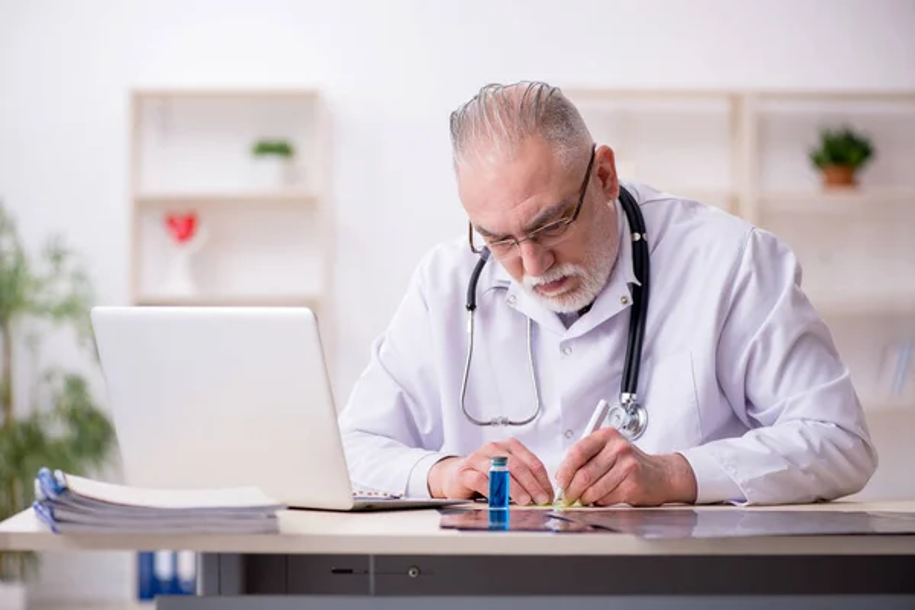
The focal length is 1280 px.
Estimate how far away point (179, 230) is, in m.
4.848
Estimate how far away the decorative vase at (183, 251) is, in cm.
485.5
